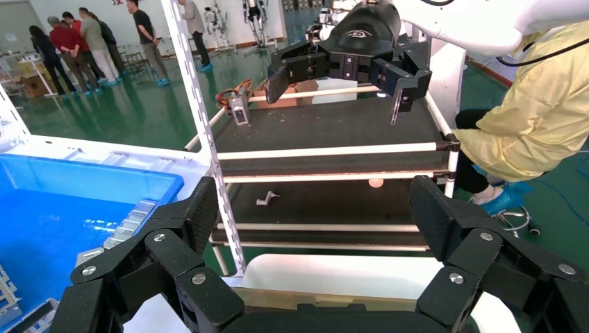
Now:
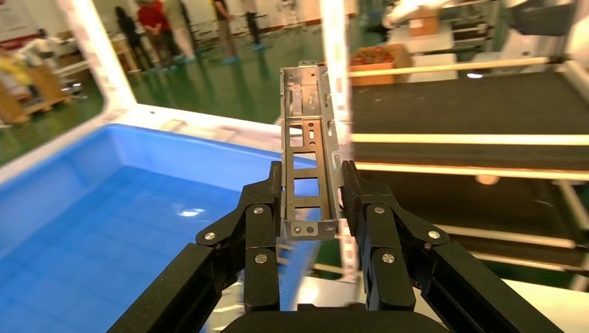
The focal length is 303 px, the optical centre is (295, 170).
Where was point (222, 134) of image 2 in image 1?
[112, 159]
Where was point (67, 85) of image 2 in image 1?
out of view
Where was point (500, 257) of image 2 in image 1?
[381, 245]
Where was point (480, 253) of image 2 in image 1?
[363, 244]
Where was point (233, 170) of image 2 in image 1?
[111, 186]
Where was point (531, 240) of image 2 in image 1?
[402, 229]
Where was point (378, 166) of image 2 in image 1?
[276, 178]
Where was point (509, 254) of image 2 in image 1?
[388, 242]
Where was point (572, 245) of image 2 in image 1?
hidden
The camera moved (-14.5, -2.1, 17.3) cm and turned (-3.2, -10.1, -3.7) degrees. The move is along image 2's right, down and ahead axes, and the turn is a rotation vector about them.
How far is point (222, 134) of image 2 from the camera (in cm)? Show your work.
In image 1: (112, 159)
Lens distortion: small
With the camera's turn undone = (112, 159) rotated by (3.2, 10.1, 3.7) degrees = (179, 134)
Shift in x = 179 − 222 = -43 px
Pixels from centre = 179 − 295 = -116 px
Depth = (focal length × move right − pixels from centre × move ahead) ÷ shift = (303 × (-14.5) − (-116) × 17.3) ÷ (-43) = (-4393.5 − (-2006.8)) ÷ (-43) = -2386.7 ÷ (-43) = 55.5 cm
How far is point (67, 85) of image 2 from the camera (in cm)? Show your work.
In image 1: out of view, so can't triangulate
Estimated depth ≈ 397.5 cm
